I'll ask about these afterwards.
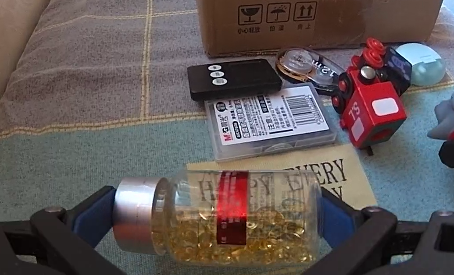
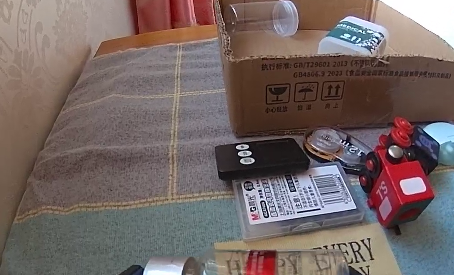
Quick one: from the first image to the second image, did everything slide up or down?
Down
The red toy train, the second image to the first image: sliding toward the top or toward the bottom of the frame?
Toward the top
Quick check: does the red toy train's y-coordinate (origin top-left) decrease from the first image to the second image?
No
